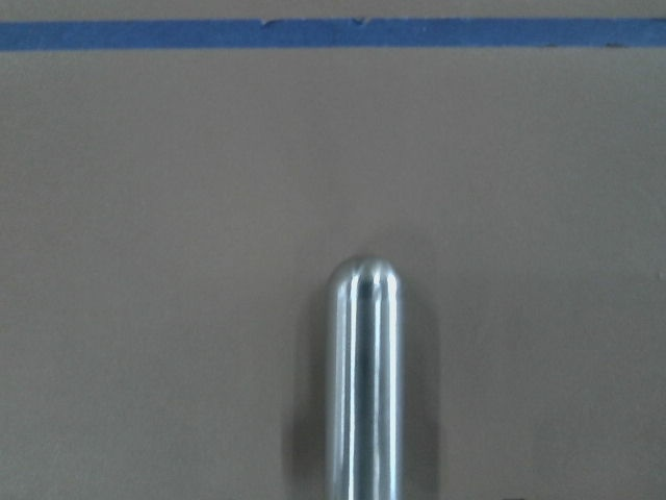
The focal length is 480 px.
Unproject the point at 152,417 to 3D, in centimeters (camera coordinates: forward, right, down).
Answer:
(16.4, -6.1, 5.6)

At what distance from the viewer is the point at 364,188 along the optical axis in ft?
0.54

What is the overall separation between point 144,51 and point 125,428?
0.13 meters

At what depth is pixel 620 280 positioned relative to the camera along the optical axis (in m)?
0.17

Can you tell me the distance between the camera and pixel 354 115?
0.538 feet

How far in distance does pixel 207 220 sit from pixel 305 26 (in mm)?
73

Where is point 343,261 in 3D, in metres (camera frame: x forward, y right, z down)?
(0.164, 0.004, 0.003)

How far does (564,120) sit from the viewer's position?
16.5 centimetres

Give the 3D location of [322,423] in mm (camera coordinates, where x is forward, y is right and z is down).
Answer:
(164, -4, 58)

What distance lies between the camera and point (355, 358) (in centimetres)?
14.7

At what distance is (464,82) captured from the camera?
0.539 feet

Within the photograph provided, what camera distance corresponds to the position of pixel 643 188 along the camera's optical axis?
16.5 cm

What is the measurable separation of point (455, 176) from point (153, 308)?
0.11m

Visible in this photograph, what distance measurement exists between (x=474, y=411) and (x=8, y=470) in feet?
0.52

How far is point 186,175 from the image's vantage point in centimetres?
16.3

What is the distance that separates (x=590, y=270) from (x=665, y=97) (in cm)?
6.5

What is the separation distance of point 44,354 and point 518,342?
0.528ft

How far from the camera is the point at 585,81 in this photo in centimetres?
16.5
